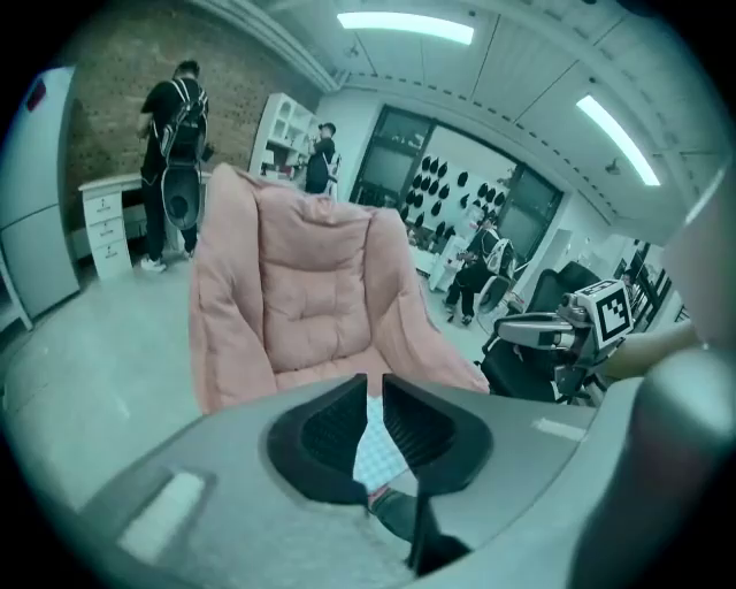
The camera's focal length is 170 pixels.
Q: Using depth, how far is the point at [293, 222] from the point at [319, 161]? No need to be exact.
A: 2.1 meters
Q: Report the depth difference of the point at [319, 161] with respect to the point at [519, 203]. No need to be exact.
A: -0.4 meters
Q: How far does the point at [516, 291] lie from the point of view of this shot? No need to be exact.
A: 2.6 meters
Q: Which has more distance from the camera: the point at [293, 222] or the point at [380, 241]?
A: the point at [380, 241]
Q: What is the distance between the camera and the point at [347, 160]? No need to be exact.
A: 2.6 meters
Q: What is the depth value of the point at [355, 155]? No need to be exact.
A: 2.5 meters
